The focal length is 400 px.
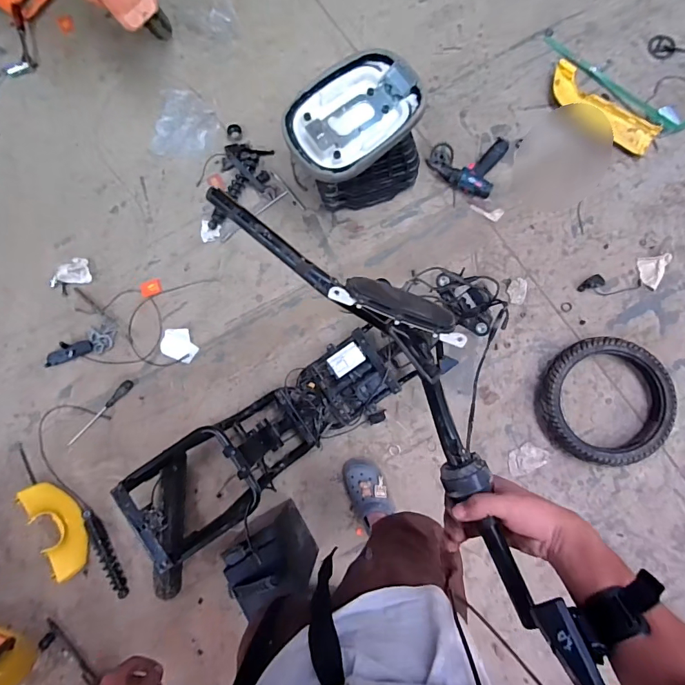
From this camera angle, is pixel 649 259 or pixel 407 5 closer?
pixel 649 259

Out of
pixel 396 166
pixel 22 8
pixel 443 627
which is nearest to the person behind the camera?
pixel 443 627

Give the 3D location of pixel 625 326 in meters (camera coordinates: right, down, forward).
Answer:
(0.882, -0.051, 1.241)

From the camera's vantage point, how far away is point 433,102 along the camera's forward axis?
1347 mm

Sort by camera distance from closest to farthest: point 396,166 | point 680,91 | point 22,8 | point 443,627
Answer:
1. point 443,627
2. point 396,166
3. point 680,91
4. point 22,8

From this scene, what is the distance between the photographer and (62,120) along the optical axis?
55.92 inches

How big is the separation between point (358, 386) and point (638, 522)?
0.926m

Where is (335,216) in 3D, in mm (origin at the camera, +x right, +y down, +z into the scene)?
(-23, -423, 1335)

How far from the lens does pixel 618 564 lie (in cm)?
36.9

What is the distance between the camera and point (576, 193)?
4.218 feet

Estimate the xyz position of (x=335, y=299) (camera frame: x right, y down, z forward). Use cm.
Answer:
(-0.7, -4.7, 43.9)

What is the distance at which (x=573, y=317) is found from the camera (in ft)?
4.077

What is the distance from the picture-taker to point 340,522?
1222 mm

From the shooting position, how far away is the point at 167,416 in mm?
1324

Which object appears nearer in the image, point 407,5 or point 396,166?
point 396,166

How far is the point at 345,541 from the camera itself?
1210 millimetres

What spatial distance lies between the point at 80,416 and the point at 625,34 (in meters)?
2.215

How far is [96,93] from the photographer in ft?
4.630

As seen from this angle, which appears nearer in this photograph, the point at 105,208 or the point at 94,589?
the point at 94,589

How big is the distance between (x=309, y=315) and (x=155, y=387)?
564 millimetres

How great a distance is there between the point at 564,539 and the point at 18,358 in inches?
63.75

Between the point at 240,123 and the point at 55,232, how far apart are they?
749 mm

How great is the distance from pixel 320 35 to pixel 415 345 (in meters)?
1.438
